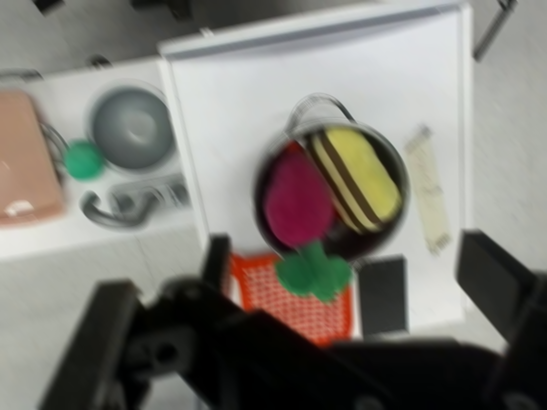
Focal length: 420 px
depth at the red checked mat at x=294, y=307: 403 mm
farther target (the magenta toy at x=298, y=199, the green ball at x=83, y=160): the green ball
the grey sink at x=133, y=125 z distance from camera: 755 mm
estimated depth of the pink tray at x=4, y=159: 692 mm
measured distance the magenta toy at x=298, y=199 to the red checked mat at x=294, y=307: 149 mm
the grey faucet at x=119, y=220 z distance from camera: 603 mm
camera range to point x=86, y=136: 713 mm
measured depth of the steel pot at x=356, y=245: 338 mm
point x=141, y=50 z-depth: 1096 mm
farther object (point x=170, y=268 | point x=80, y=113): point x=170, y=268
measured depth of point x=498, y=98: 1170 mm
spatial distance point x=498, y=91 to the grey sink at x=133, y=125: 985 mm
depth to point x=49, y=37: 1068 mm
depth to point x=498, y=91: 1164 mm
